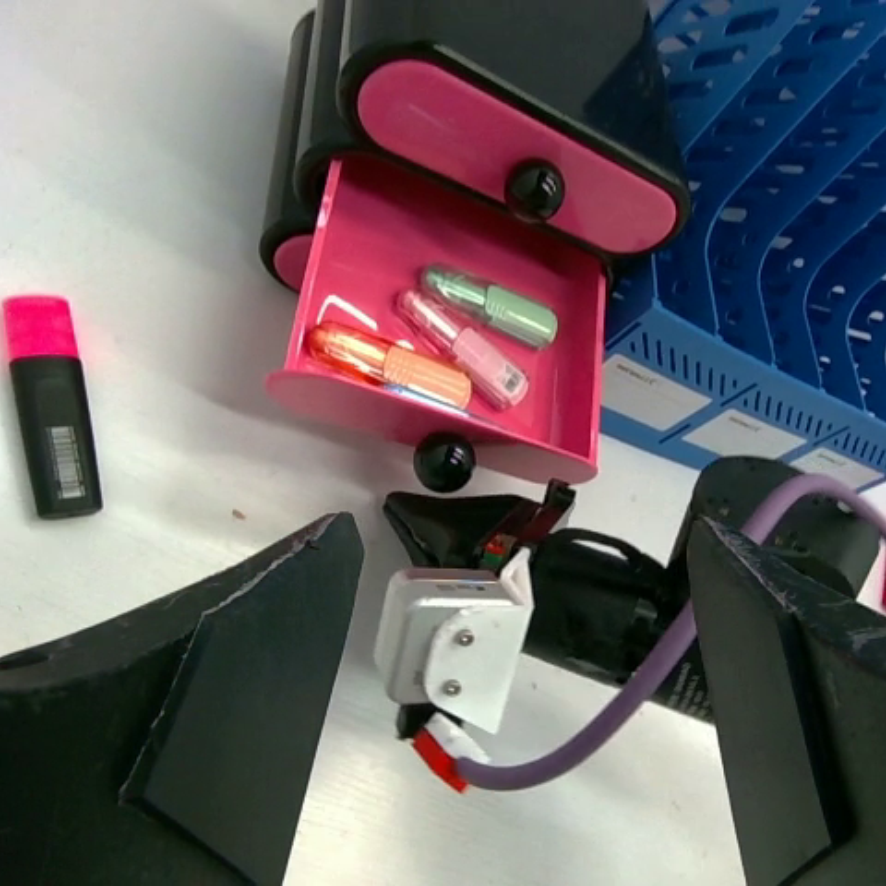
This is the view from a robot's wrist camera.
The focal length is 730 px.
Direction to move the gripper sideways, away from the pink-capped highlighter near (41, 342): right.
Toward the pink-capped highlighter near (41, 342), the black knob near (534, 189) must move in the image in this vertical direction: down.
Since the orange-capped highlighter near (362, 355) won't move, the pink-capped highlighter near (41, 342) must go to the right in the image to meet it.
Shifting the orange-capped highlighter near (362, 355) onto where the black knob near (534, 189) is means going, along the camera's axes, 0.084m right, 0.079m up and 0.008m back.
